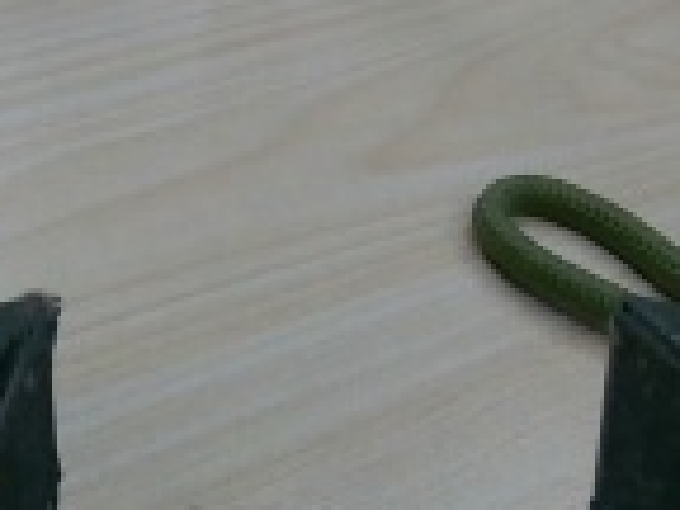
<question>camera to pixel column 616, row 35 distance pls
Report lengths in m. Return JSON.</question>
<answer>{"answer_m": 0.266}</answer>
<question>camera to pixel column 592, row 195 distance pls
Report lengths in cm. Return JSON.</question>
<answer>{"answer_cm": 20.5}</answer>
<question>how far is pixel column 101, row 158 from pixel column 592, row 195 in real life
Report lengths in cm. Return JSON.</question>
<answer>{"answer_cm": 9.7}</answer>
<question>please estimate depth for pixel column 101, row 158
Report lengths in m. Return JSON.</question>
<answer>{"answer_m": 0.201}</answer>
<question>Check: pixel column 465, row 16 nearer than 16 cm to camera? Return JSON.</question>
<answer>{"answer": false}</answer>
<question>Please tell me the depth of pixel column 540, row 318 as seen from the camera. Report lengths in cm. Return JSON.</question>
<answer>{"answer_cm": 18.6}</answer>
